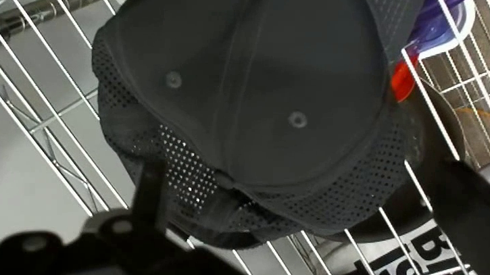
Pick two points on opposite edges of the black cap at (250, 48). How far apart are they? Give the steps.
Physical span ≈ 14.1 cm
Endpoints: (105, 25), (388, 71)
Span in the image = √((388 - 105)² + (71 - 25)²) = 287 px
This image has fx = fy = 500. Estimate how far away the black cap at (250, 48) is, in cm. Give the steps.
Depth = focal length × physical span / span in the image = 500 × 14.1 / 287 = 24.6 cm
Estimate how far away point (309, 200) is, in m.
0.272
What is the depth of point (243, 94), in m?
0.236
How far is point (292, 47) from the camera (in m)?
0.226
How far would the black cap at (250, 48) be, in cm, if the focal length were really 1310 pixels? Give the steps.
Depth = focal length × physical span / span in the image = 1310 × 14.1 / 287 = 64.4 cm
